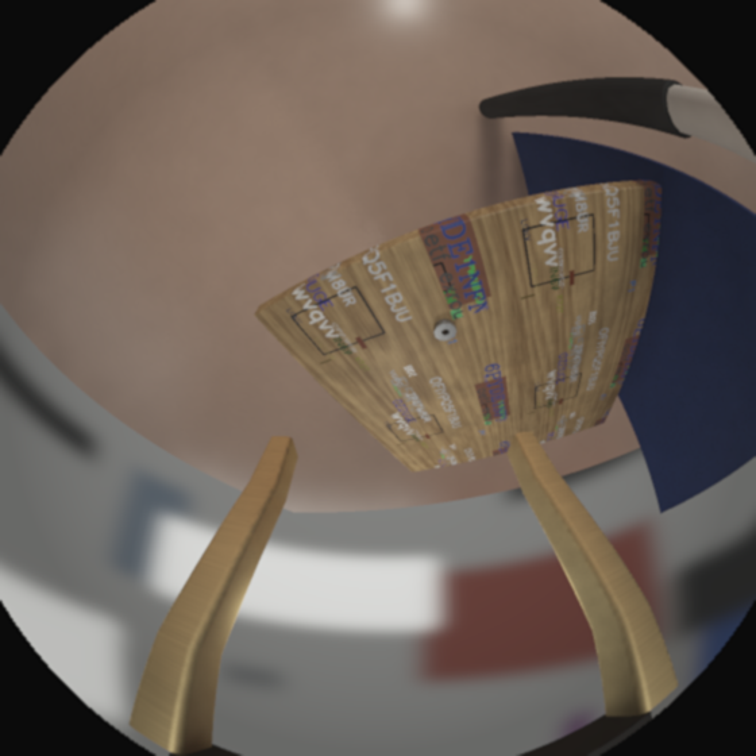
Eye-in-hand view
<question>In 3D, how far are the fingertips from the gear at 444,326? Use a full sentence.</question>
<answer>From the fingertips, the distance to the gear at 444,326 comes to 32.1 centimeters.</answer>
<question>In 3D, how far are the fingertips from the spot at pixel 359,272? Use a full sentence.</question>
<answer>From the fingertips, the distance to the spot at pixel 359,272 comes to 29.3 centimeters.</answer>
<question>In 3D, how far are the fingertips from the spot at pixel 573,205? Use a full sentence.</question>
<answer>From the fingertips, the distance to the spot at pixel 573,205 comes to 36.6 centimeters.</answer>
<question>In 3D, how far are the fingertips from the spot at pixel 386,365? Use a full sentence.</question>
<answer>From the fingertips, the distance to the spot at pixel 386,365 comes to 38.0 centimeters.</answer>
